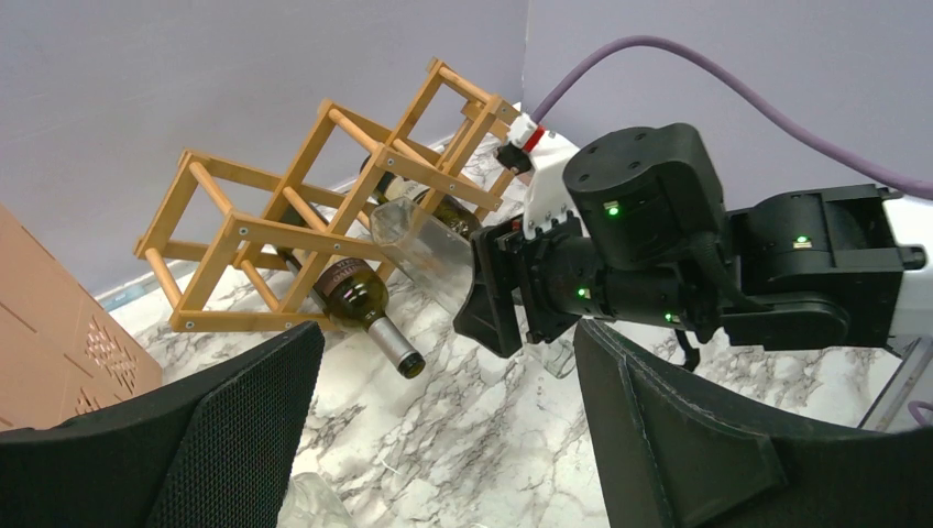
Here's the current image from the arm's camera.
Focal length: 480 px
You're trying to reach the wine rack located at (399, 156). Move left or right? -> Left.
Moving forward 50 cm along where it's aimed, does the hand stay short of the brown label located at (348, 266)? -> No.
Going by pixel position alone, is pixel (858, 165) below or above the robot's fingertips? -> Above.
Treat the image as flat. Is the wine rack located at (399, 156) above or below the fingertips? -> Above.
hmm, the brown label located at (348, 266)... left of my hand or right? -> Left.
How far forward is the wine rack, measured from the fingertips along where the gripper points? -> 31.3 cm.
